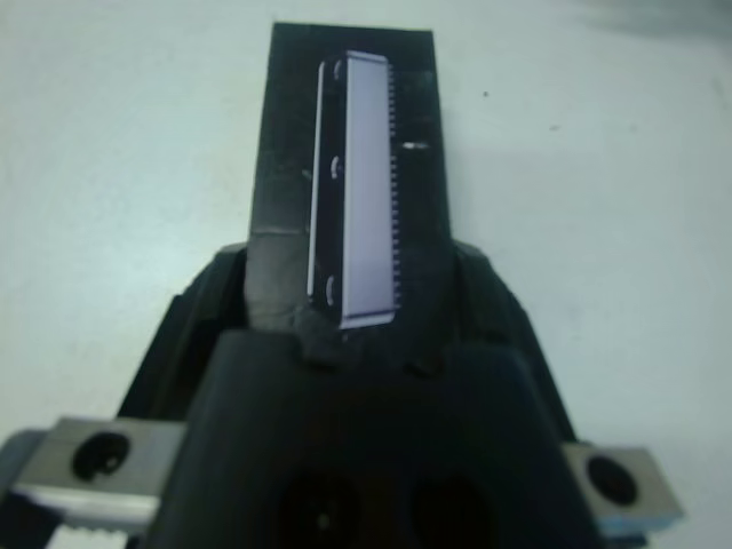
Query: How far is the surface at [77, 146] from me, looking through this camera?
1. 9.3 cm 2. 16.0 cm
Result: 2
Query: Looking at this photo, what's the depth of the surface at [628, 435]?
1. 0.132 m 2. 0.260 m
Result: 1
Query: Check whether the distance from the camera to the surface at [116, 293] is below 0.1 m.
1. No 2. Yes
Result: 1
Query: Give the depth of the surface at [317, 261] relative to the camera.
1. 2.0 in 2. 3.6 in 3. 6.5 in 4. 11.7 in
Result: 2
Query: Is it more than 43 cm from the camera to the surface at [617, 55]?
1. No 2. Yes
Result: 1
